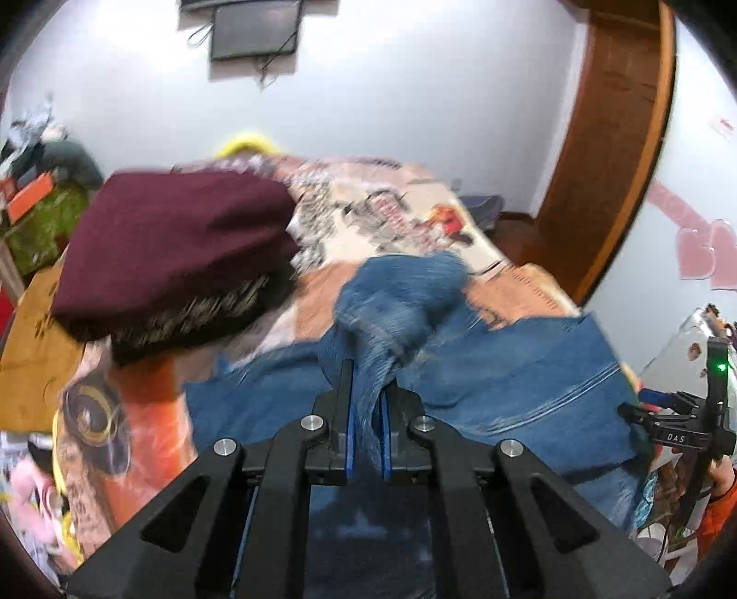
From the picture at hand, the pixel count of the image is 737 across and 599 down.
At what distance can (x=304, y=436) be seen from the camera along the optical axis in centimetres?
7.4

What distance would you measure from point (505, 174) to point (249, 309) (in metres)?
2.018

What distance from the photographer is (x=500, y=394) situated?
26.4 centimetres

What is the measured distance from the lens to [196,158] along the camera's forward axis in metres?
1.091

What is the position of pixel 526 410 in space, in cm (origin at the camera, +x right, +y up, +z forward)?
(15.8, -11.3, 23.9)

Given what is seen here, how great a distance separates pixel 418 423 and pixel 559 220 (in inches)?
90.16

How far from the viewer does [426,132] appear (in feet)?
4.549

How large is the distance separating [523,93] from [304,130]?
4.693 ft

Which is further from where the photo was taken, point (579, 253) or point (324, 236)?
point (579, 253)

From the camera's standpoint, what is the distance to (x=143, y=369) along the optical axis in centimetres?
26.0

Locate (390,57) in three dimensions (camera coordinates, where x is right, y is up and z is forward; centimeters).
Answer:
(10.5, 118.6, 103.1)

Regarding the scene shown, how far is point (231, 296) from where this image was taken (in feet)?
0.890

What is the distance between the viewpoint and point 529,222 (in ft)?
6.842

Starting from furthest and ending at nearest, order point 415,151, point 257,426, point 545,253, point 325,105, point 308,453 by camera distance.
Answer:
point 545,253 > point 415,151 > point 325,105 > point 257,426 > point 308,453

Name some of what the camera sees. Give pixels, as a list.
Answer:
- bunched sleeve (396, 295)

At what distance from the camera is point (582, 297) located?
3.556 ft

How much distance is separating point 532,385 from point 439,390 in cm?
10.5

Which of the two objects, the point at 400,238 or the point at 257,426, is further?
the point at 400,238
